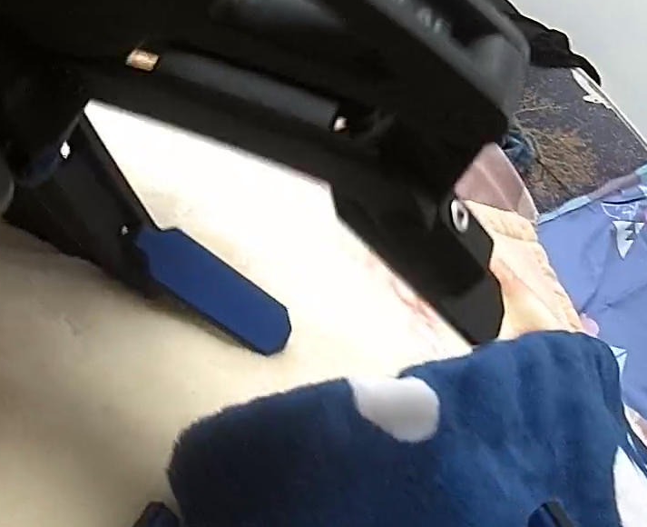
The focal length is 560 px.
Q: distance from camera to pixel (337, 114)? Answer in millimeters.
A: ~92 millimeters
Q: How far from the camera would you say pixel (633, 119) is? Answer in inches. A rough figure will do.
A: ~52 inches
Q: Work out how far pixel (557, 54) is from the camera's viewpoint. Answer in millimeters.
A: ~1294 millimeters
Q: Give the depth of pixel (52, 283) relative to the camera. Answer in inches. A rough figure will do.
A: ~6 inches
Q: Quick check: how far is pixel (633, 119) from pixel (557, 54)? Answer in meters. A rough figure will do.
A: ~0.28 meters
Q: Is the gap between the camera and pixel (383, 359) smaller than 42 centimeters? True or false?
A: True
